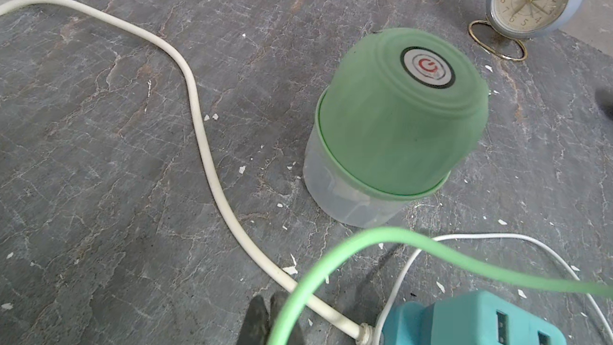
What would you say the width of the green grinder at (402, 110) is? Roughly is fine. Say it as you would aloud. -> eighty millimetres
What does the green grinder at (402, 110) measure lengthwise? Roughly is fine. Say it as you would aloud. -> one hundred twenty-two millimetres
